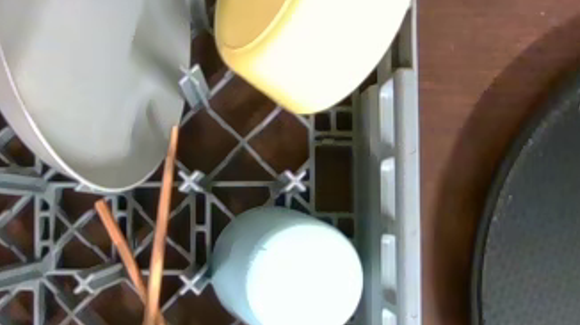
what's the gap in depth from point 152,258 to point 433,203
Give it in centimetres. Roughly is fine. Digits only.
5

